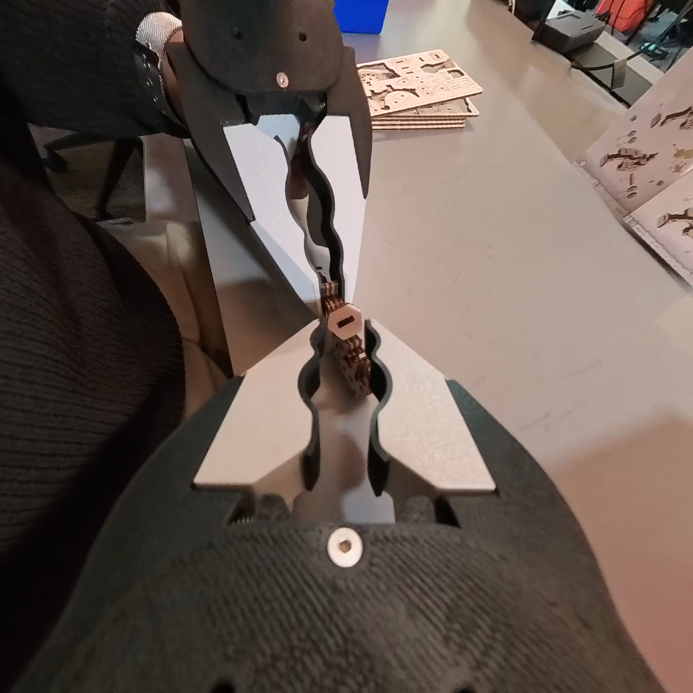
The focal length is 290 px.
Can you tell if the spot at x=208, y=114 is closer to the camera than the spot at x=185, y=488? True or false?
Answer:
False.
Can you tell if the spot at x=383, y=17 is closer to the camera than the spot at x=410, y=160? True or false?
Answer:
False.
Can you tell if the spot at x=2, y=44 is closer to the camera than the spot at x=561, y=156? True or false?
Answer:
True.
